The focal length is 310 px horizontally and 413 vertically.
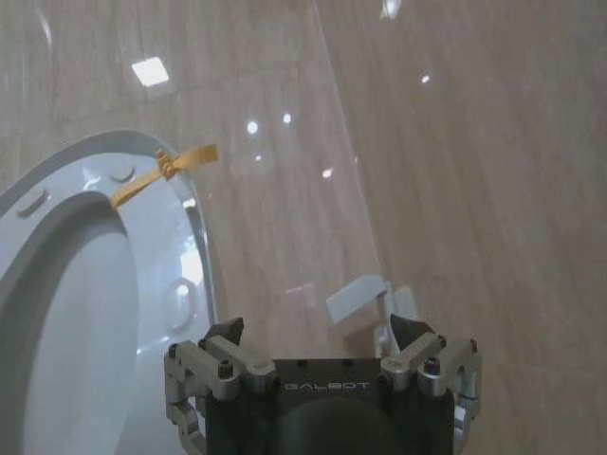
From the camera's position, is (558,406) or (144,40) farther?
(144,40)

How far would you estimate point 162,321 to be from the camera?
0.303 m

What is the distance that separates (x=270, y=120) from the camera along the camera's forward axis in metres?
0.747

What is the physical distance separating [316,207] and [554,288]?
1.612 ft

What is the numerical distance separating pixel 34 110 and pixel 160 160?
588mm

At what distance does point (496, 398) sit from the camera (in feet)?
1.163

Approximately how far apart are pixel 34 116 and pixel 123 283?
23.10 inches

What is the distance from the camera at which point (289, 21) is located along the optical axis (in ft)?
2.665

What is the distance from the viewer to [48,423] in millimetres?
339

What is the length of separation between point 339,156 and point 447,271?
0.383 metres

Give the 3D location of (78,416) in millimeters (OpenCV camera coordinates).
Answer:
(-251, 153, 338)

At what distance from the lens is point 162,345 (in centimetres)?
29.6

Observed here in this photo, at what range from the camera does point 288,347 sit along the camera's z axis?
0.633 m

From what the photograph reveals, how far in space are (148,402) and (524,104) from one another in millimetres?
373

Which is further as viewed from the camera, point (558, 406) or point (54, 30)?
point (54, 30)

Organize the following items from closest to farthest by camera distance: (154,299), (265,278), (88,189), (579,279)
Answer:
(579,279)
(154,299)
(88,189)
(265,278)

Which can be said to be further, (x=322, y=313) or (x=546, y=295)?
(x=322, y=313)

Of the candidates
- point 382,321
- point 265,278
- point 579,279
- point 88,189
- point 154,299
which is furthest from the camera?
point 265,278

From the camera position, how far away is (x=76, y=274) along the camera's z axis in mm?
386

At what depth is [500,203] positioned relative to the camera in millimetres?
297

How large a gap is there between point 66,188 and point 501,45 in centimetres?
49.4

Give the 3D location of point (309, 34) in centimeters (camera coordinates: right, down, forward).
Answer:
(0.8, -38.4, 80.6)

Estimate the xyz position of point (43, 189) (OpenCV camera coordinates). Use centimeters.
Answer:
(-32.7, -3.9, 38.3)
